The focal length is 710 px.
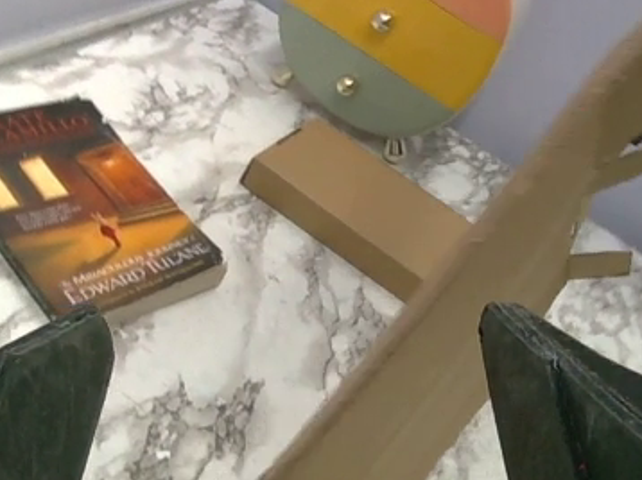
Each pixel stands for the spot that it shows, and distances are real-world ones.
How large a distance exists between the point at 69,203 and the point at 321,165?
0.238 m

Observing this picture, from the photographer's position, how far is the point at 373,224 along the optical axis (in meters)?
0.613

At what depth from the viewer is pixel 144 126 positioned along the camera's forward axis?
62.5 centimetres

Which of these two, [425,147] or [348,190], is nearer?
[348,190]

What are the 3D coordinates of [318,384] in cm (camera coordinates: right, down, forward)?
(-0.2, 10.1, 49.5)

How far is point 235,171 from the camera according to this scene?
2.088 ft

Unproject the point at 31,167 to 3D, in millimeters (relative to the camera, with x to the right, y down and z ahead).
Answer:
(-206, -52, 499)

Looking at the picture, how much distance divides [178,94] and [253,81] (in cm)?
11.3

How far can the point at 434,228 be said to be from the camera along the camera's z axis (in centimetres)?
65.3

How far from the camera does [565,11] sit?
0.857 metres

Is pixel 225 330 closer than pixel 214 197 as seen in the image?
Yes

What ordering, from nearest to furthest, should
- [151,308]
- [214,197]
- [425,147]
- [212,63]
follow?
1. [151,308]
2. [214,197]
3. [212,63]
4. [425,147]

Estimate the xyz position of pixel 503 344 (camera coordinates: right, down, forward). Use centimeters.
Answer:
(3.5, 2.0, 13.6)

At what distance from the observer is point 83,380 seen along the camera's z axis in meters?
0.132

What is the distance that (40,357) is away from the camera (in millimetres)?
112

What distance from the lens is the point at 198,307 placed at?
0.497 meters

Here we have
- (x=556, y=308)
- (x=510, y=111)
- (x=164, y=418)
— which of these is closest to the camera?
(x=164, y=418)

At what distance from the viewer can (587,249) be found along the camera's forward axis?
845mm

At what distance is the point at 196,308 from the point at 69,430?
37.4 centimetres

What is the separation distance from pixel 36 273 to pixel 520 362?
0.380 m

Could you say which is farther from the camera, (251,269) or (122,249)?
(251,269)

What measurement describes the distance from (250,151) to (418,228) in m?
0.176

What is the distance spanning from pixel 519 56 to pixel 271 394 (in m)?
0.621
